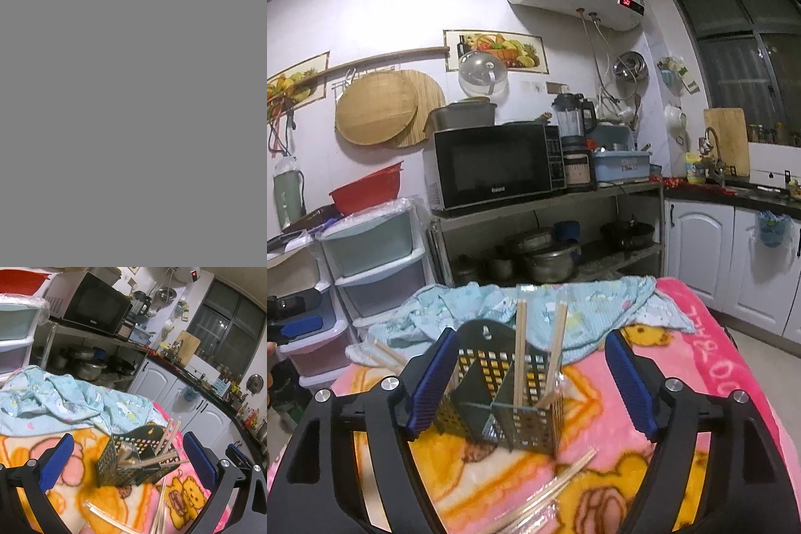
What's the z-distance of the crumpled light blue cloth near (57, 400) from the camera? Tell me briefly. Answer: It's roughly 37.8 centimetres from the lens.
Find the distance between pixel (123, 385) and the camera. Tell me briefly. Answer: I'd estimate 166.0 centimetres.
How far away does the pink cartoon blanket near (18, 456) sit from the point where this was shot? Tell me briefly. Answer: The pink cartoon blanket near (18, 456) sits about 19.7 centimetres away.
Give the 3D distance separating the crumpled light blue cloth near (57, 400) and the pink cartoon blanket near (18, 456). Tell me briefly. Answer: Approximately 22.3 centimetres.
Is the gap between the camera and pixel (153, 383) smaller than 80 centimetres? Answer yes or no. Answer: No.
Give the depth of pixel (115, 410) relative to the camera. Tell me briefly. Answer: 48.6 centimetres, roughly.
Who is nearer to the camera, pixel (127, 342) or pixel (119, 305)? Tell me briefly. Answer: Pixel (119, 305) is nearer the lens.
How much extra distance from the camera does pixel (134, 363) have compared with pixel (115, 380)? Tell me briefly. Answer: 34.1 centimetres, approximately.
